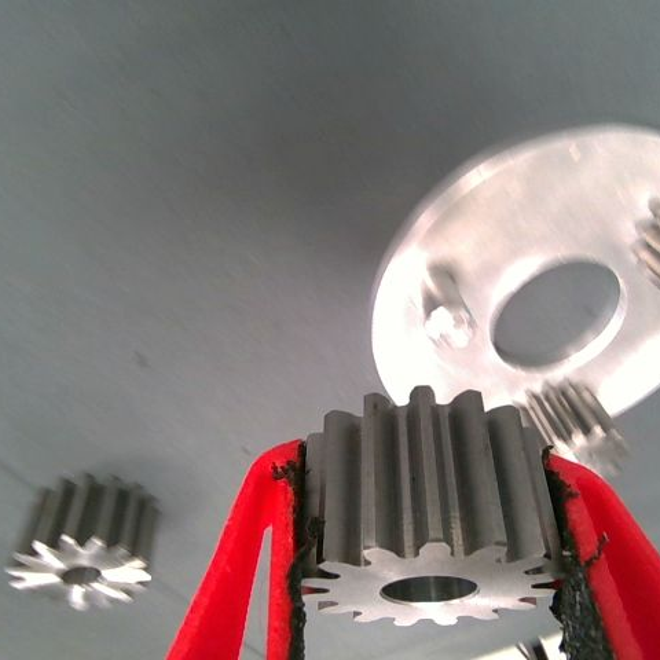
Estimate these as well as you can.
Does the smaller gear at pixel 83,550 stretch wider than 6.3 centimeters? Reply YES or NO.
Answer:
NO.
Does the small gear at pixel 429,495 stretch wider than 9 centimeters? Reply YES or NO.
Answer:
NO.
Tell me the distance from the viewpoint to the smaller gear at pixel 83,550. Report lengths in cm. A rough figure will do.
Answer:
About 20 centimeters from the camera.
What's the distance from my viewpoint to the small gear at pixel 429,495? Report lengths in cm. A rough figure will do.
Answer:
Close to 7 centimeters.
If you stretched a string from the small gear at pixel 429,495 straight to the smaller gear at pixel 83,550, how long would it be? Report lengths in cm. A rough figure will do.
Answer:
About 18 centimeters.
